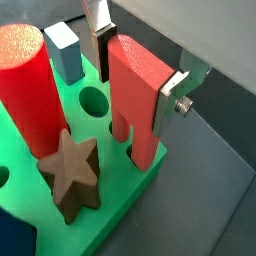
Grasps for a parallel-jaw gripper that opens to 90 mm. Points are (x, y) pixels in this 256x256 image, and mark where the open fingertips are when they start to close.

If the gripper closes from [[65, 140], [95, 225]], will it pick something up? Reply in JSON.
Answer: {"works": false, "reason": "blocked"}

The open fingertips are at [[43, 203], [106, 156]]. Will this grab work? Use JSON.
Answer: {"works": true}

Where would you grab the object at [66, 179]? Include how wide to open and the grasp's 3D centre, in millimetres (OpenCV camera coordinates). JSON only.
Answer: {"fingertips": [[37, 203], [109, 158]], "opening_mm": 76, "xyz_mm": [-50, 40, 160]}

